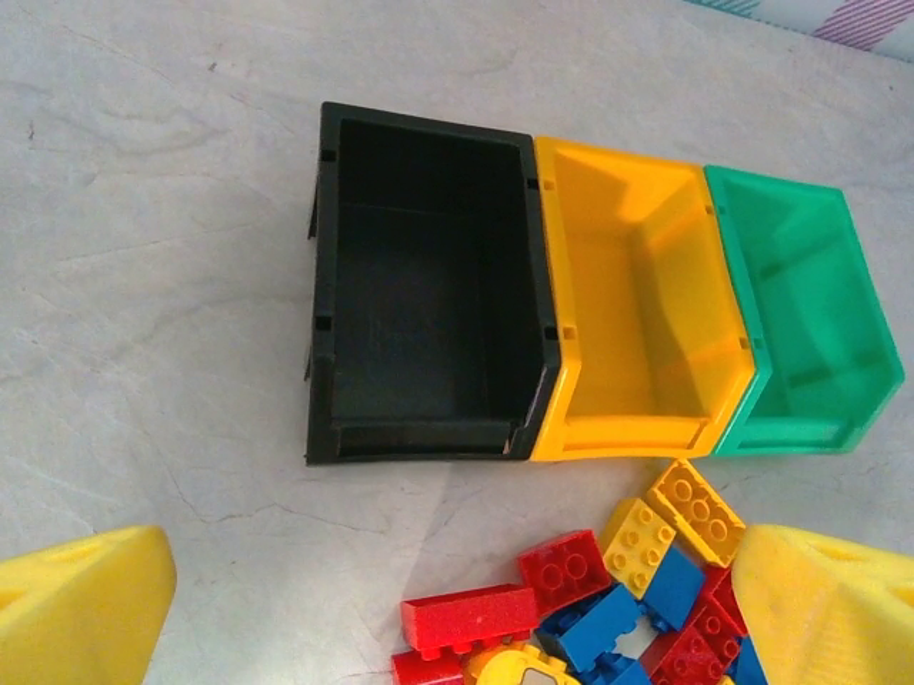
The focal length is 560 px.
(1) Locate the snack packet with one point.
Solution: Not in the image
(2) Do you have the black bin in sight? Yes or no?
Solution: Yes
